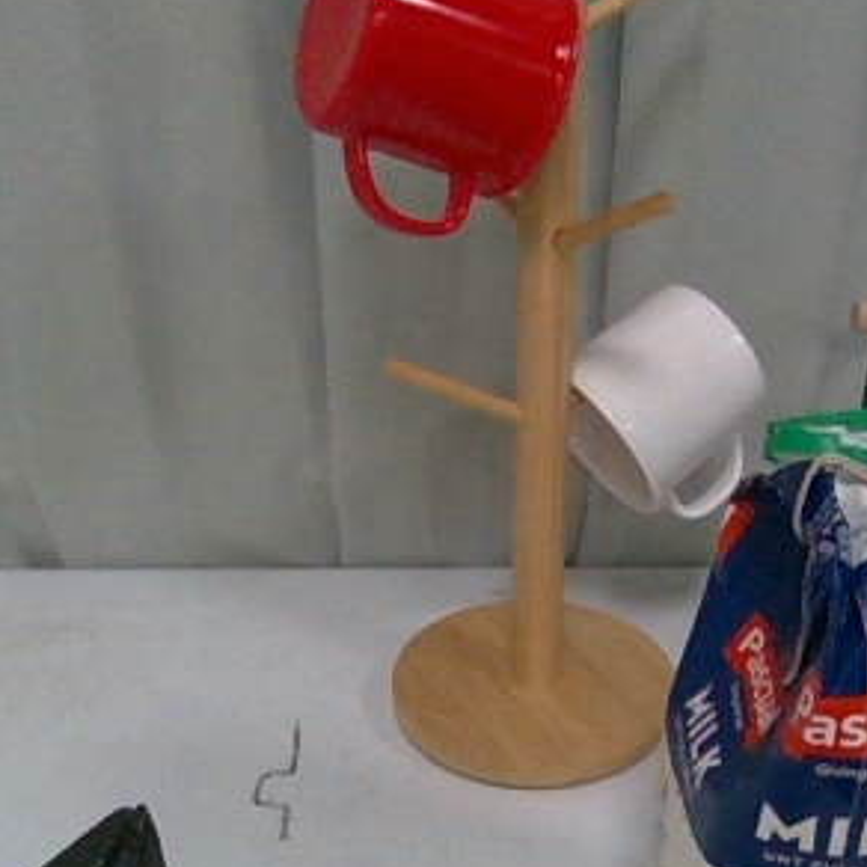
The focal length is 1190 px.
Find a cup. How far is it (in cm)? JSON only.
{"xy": [666, 387], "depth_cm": 44.9}
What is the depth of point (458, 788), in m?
0.476
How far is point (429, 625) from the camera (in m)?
0.574
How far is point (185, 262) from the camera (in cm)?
50.2
